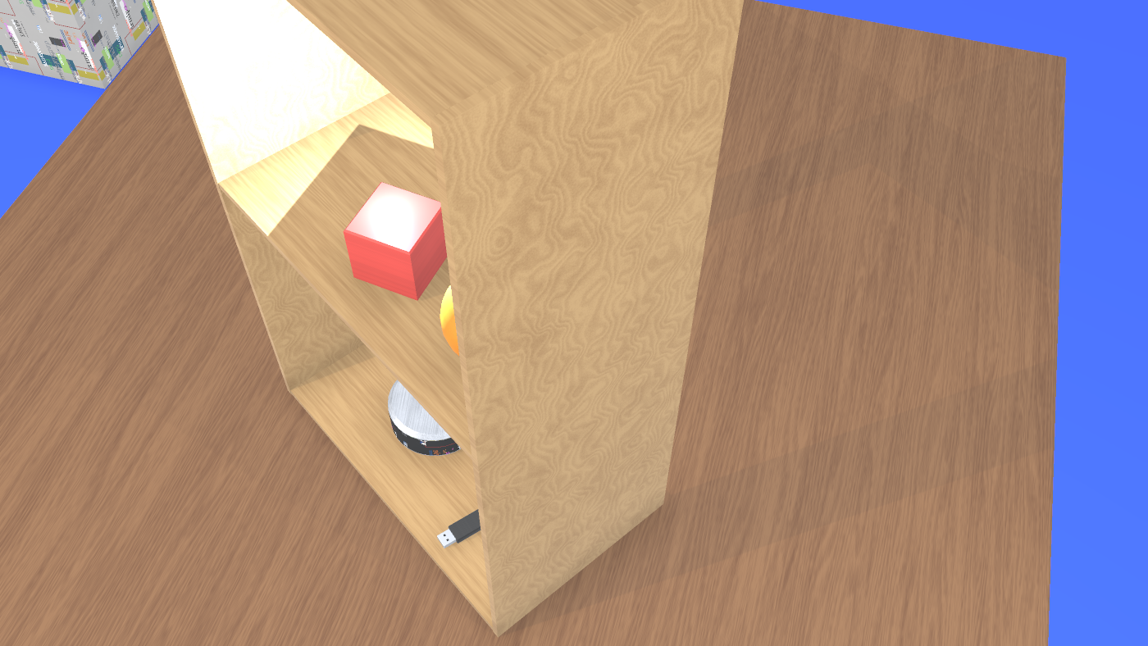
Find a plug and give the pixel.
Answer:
(461, 529)

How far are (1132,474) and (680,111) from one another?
1736 millimetres

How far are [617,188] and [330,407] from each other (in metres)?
0.531

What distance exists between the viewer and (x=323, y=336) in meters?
1.023

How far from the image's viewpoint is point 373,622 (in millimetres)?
911

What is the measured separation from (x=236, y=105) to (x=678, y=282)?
34.1 centimetres

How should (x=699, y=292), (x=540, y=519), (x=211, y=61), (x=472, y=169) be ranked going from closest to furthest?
(x=472, y=169), (x=211, y=61), (x=540, y=519), (x=699, y=292)

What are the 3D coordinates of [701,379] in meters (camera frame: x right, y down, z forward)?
(0.122, 0.054, 1.061)

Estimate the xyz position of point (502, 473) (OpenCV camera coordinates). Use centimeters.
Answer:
(-4.6, 9.7, 71.2)

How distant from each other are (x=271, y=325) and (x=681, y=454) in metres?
0.383

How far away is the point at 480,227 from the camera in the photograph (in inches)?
20.63

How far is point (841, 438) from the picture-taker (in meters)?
1.023

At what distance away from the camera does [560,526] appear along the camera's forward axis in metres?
0.843

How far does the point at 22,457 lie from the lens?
39.44 inches

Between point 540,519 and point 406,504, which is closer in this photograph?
point 540,519

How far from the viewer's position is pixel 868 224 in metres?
1.185

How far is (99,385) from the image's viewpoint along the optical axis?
1049mm

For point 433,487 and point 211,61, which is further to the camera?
point 433,487
